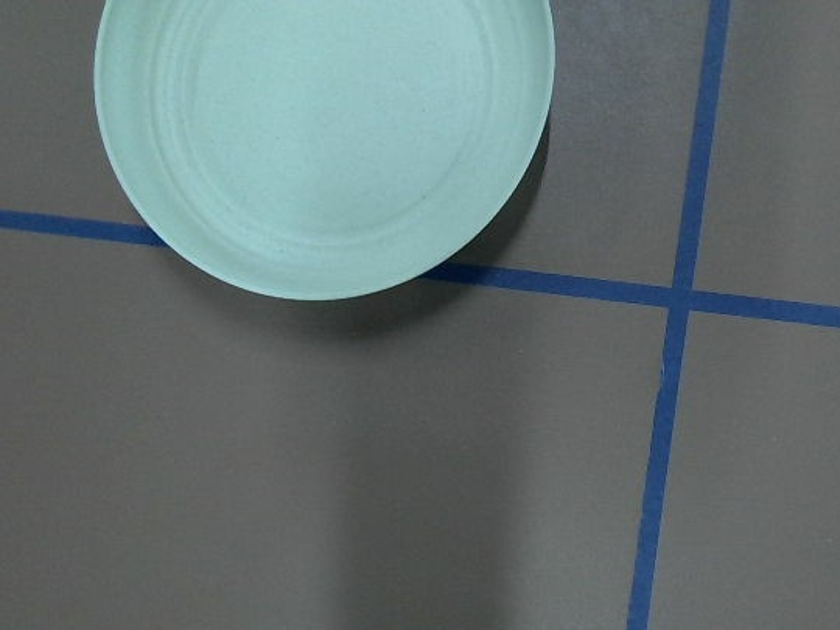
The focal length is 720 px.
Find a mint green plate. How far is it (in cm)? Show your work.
Position in the image: (316, 148)
Endpoints: (108, 149), (534, 149)
Span in pixels = 534 − 108 = 426 px
Actual span ≈ 21.2 cm
Depth = focal length × actual span / span in pixels = 720 × 21.2 / 426 = 35.8 cm
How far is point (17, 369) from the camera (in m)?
0.392
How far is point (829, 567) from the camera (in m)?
0.351
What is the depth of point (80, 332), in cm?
38.9
